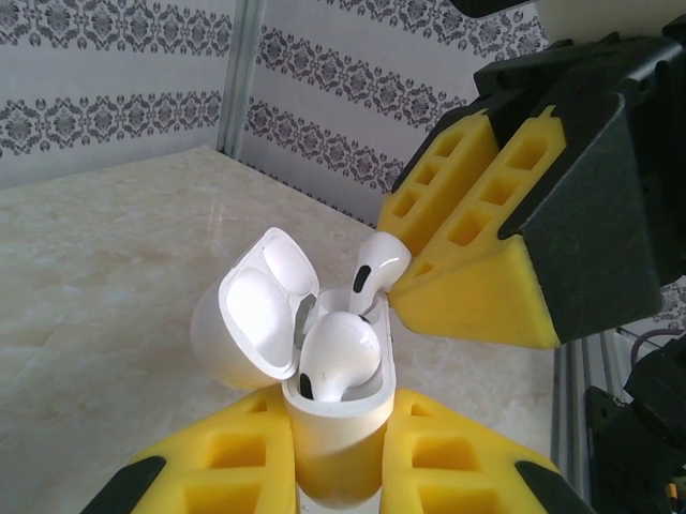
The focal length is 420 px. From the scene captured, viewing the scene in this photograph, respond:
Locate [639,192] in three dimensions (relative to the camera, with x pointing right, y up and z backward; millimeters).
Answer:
(70, 16, -96)

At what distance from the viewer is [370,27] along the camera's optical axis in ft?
2.273

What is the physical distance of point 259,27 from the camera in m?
0.775

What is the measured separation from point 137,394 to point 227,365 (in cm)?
32.7

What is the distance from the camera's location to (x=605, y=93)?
0.093m

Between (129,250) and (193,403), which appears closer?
(193,403)

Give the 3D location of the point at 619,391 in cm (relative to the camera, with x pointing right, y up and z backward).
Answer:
(36.9, -17.1, -54.4)

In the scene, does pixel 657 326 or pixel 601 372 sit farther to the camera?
pixel 657 326

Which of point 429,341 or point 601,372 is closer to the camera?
point 429,341

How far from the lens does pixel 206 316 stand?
7.3 cm

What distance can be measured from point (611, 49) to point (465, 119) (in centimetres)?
4.2

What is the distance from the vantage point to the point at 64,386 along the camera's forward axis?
0.336 m

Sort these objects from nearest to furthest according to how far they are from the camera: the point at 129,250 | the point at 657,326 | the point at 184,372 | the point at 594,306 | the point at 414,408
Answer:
the point at 414,408 < the point at 594,306 < the point at 184,372 < the point at 129,250 < the point at 657,326

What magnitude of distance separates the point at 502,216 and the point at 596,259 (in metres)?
0.025

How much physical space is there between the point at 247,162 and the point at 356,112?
0.274m

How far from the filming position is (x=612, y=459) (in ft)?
1.384

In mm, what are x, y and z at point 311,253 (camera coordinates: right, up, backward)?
(-35, 10, -612)

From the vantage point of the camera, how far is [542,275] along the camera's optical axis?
96mm

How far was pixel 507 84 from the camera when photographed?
0.141 meters

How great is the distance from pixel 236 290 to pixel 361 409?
32mm

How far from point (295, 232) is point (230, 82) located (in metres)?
0.377

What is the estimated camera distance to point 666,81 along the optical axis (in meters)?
0.095

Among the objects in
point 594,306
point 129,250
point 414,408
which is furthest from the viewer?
point 129,250
